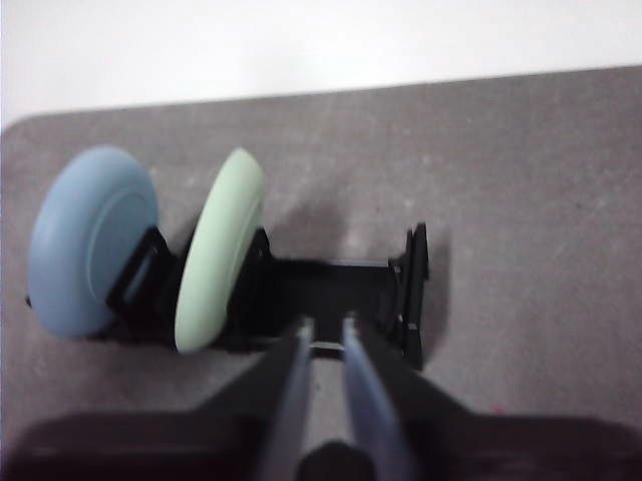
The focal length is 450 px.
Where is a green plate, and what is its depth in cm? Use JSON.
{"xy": [220, 251], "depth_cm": 34.9}
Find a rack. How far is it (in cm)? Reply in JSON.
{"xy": [332, 280], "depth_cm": 50.3}
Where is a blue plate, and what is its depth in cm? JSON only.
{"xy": [90, 241], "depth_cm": 40.8}
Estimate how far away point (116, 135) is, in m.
0.821
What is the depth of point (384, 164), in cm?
62.4
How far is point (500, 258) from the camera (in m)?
0.484
